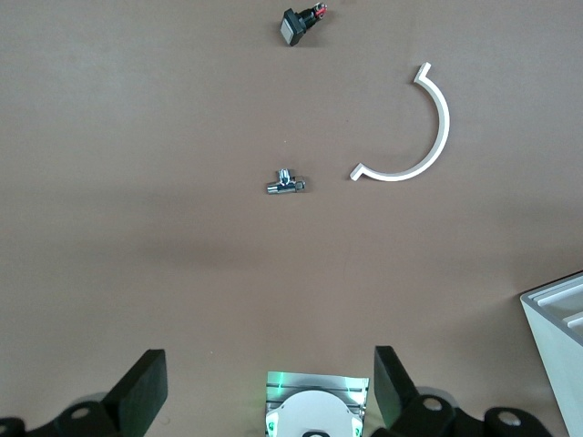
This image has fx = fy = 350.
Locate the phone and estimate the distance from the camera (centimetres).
I don't see any phone in this image.
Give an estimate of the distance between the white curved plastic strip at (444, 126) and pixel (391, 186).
Roughly 11.6 cm.
